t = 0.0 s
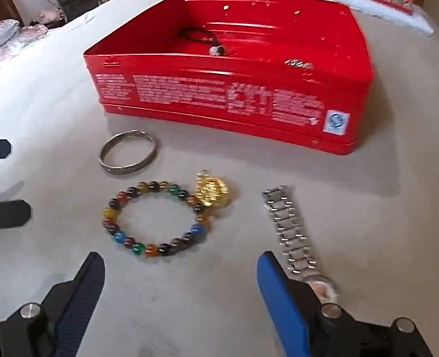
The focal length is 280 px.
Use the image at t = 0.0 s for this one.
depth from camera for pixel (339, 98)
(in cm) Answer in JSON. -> {"value_cm": 17.1}
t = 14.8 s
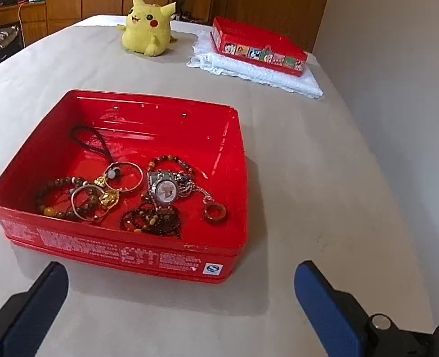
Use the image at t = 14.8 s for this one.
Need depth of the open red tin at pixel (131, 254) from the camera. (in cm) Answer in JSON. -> {"value_cm": 22.3}
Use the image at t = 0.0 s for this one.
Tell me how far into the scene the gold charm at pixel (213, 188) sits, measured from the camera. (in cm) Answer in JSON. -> {"value_cm": 18.3}
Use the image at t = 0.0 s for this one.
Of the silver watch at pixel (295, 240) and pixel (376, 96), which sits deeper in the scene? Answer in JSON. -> {"value": "pixel (376, 96)"}
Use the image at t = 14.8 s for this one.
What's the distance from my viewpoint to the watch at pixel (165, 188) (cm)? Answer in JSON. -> {"value_cm": 28.9}
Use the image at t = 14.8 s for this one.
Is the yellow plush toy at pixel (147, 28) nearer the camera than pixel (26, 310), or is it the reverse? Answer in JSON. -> {"value": "pixel (26, 310)"}
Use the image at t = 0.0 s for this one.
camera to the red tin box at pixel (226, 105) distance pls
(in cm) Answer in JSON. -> {"value_cm": 20.9}
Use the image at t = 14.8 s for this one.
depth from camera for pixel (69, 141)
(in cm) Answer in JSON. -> {"value_cm": 36.0}
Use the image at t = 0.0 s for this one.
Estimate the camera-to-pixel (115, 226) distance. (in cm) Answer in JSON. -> {"value_cm": 16.7}
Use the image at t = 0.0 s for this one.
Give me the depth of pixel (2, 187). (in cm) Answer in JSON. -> {"value_cm": 20.1}
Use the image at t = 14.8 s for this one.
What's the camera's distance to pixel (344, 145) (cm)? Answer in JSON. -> {"value_cm": 51.9}
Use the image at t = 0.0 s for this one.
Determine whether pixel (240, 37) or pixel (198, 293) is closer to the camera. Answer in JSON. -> {"value": "pixel (198, 293)"}
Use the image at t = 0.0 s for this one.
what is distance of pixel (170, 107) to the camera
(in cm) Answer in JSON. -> {"value_cm": 22.9}
